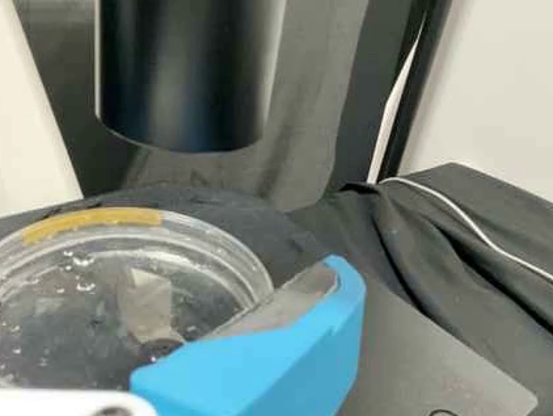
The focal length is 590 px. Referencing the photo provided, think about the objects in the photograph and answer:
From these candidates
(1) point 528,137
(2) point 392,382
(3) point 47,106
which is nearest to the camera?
(2) point 392,382

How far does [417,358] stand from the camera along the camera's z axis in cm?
20.2

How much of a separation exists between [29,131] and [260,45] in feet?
0.540

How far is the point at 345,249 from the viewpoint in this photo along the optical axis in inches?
22.00

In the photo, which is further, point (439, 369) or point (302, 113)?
point (302, 113)

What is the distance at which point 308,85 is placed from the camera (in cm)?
83.2

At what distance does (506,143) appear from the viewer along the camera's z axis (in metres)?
0.756

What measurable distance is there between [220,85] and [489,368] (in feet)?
0.455

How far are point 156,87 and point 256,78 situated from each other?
0.023 metres

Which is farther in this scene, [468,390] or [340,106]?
[340,106]

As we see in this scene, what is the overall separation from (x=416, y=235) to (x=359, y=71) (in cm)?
35.4

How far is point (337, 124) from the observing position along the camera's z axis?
35.47 inches

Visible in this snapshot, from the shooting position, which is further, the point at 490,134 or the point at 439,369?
the point at 490,134

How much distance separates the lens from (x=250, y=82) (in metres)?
0.134

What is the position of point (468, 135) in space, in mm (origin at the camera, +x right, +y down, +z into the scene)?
(260, -98, 795)

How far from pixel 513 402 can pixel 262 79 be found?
0.133m

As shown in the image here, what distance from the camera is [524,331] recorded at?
0.489 metres

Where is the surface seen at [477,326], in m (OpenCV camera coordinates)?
(0.167, 0.098, 0.487)

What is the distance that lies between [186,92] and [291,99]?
2.340ft

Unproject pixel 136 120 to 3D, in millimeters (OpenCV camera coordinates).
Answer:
(-31, -19, 132)

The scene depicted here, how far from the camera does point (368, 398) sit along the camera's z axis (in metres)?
0.185

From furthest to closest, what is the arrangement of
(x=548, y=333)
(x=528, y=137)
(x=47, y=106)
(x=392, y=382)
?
(x=528, y=137) → (x=548, y=333) → (x=47, y=106) → (x=392, y=382)

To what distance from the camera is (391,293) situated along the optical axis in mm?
231
